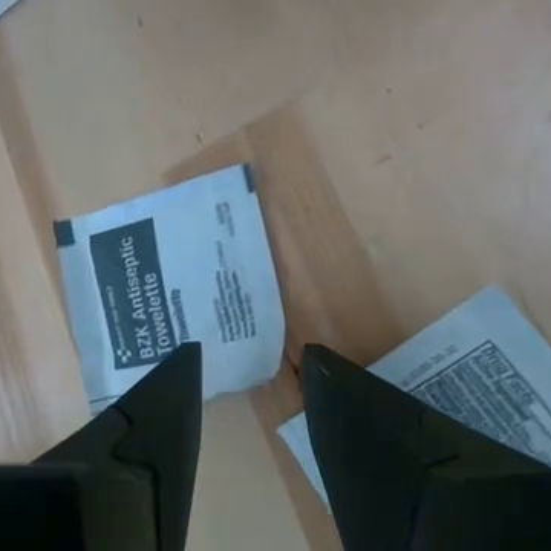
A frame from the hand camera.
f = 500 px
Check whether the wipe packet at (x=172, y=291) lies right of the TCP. No.
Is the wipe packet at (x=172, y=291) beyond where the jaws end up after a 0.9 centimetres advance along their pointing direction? Yes.
